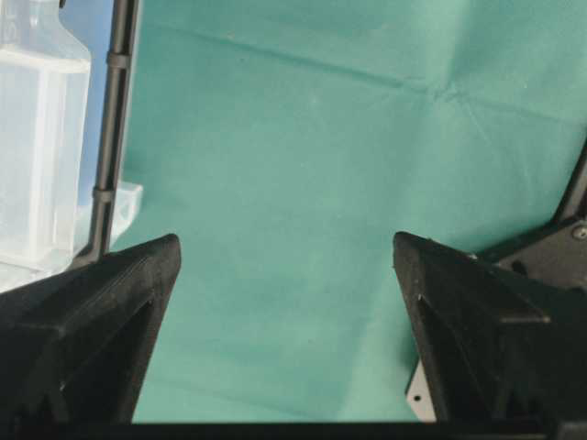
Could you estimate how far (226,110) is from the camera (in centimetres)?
35.0

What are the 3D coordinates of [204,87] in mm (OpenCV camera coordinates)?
(-50, -82, 346)

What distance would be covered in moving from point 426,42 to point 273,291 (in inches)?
7.03

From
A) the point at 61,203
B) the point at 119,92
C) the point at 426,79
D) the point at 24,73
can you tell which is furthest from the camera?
the point at 426,79

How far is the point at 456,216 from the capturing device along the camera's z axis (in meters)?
0.363

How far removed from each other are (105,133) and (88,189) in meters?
0.027

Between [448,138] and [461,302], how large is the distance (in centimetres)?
25.1

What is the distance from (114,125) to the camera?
0.842 feet

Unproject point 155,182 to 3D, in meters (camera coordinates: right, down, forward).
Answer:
(-0.084, -0.028, 0.370)

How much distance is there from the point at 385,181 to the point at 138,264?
0.251 metres

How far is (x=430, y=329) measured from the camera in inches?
5.21

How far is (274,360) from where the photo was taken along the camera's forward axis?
1.346ft

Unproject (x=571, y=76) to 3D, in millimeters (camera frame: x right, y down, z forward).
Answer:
(155, -84, 328)

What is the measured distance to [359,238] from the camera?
1.223 feet

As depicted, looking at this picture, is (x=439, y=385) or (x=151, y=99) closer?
(x=439, y=385)

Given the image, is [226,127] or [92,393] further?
[226,127]

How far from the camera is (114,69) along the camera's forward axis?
0.806 ft

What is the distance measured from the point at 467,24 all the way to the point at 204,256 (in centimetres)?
20.9

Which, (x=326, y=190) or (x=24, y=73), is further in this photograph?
(x=326, y=190)

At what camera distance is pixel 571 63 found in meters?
0.326

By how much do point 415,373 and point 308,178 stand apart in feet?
0.475

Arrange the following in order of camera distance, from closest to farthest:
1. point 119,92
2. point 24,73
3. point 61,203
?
point 24,73
point 61,203
point 119,92

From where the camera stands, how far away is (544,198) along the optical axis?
13.93 inches
